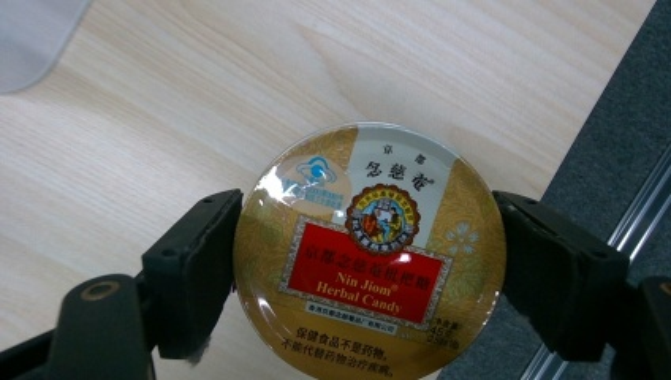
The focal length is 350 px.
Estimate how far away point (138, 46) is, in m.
0.155
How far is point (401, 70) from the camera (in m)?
0.162
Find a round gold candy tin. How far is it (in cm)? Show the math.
Position in the image: (369, 257)
Edges: (235, 250), (504, 250)
Size in pixels = 504 − 235 = 269 px
Physical size ≈ 6.5 cm
Distance = focal length × physical size ÷ size in pixels = 350 × 6.5 ÷ 269 = 8.5 cm
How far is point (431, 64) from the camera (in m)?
0.163
